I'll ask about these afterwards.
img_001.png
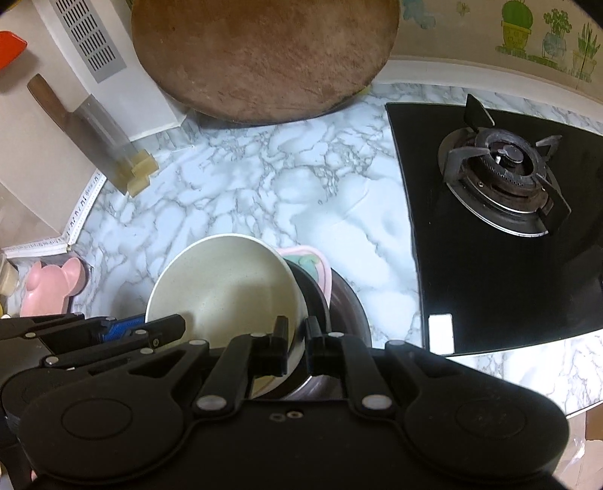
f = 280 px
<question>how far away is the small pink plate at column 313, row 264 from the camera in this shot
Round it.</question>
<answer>22 cm</answer>
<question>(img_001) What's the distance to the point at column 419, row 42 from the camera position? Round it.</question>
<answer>37 cm</answer>
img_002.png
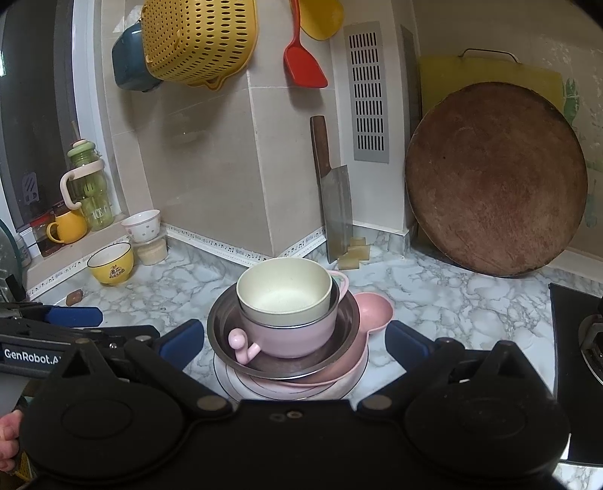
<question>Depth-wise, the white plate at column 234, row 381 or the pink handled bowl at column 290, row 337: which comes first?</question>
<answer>The pink handled bowl</answer>
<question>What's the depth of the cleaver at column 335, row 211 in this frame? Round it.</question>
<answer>57 cm</answer>
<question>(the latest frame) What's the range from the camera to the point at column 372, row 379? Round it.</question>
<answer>33 cm</answer>
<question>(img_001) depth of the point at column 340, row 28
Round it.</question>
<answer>28 cm</answer>
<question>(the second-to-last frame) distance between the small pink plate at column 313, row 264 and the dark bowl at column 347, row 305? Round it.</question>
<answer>4 cm</answer>
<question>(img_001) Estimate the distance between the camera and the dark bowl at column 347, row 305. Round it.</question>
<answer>21 cm</answer>
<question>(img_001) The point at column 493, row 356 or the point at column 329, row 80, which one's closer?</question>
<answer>The point at column 493, row 356</answer>
